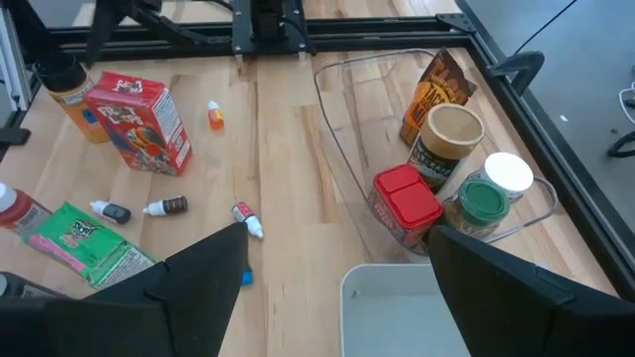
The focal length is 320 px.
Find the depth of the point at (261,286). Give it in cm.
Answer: Around 34.3 centimetres.
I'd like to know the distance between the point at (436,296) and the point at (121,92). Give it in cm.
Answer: Around 39.1 centimetres.
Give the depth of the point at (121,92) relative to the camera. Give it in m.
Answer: Around 0.328 metres.
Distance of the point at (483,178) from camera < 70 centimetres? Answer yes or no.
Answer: Yes.
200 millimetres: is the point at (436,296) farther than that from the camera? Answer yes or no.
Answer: Yes.
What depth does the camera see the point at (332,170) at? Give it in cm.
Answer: Around 43.0 centimetres.
